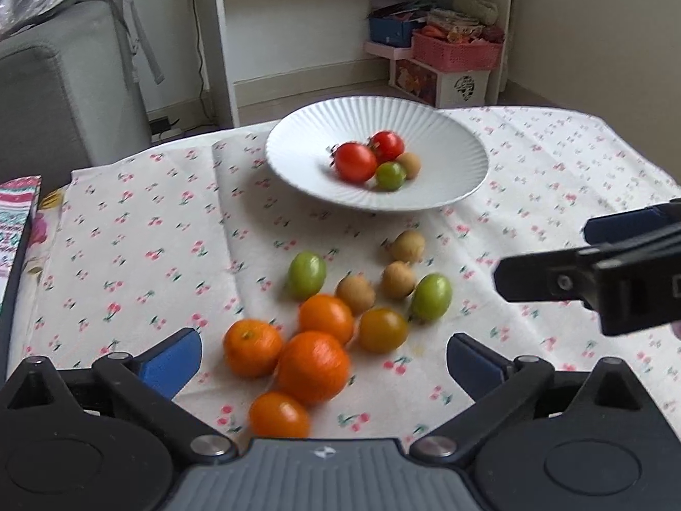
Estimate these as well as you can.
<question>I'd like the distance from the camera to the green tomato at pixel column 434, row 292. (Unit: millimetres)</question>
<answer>It's roughly 248 mm from the lens.</answer>
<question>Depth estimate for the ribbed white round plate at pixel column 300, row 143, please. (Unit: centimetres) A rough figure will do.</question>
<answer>Close to 37 cm.</answer>
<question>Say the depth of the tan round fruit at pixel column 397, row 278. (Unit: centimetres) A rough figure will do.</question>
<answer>It's roughly 26 cm from the lens.</answer>
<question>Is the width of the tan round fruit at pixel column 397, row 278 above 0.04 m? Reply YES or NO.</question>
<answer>NO</answer>
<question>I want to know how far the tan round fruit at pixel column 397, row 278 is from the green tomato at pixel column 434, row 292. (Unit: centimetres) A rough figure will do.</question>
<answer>About 3 cm, straight-line.</answer>
